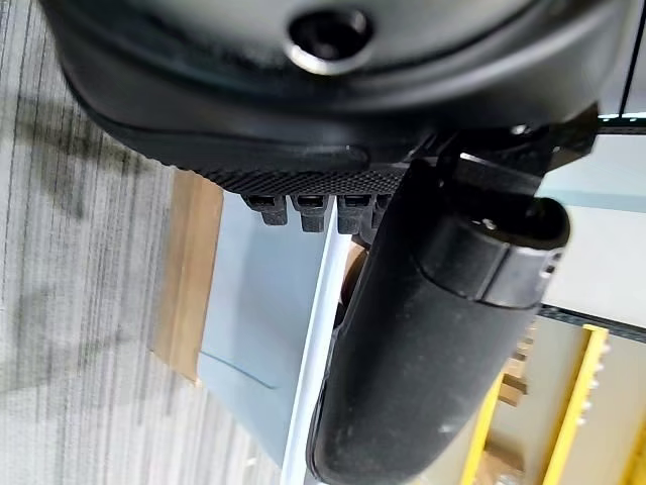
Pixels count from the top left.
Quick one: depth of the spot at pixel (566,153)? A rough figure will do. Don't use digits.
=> six centimetres
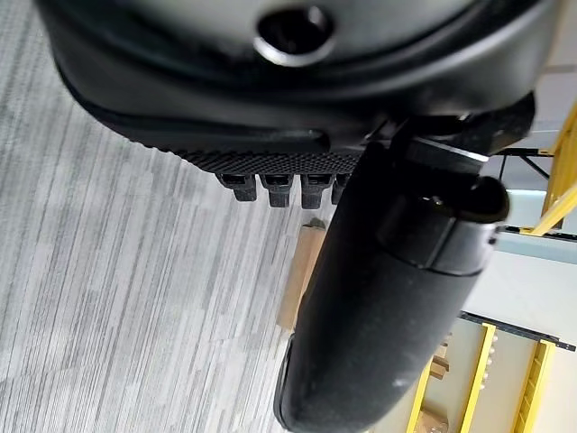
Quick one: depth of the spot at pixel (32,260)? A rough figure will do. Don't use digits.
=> fifty-five centimetres
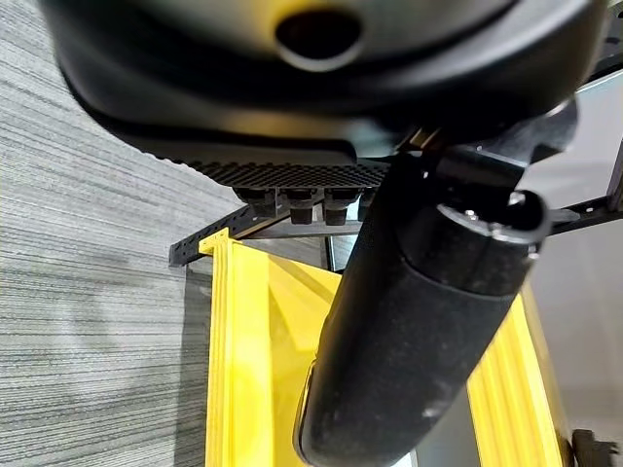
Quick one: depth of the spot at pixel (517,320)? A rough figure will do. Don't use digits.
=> twenty-seven centimetres
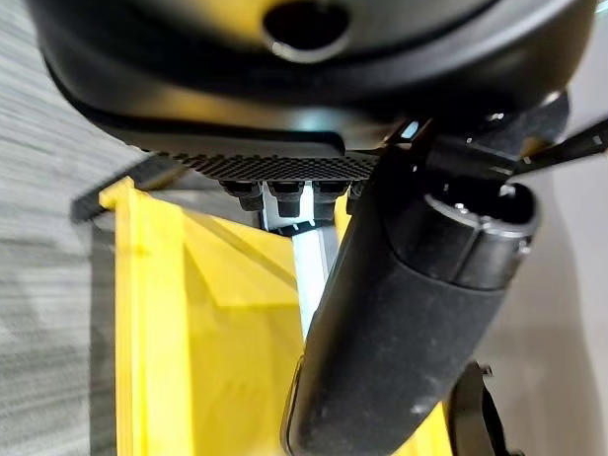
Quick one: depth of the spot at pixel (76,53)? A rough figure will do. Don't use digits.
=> five centimetres
